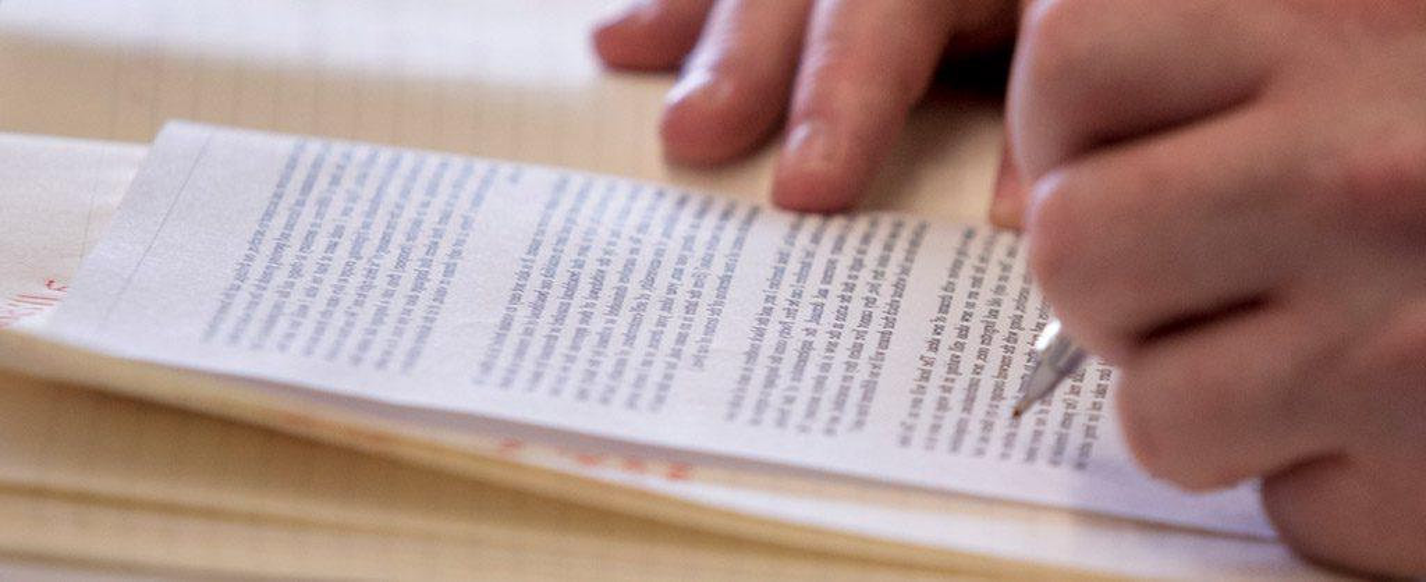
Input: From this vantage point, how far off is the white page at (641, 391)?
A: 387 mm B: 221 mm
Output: A
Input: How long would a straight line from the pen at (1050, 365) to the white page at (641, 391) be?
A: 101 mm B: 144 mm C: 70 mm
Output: C
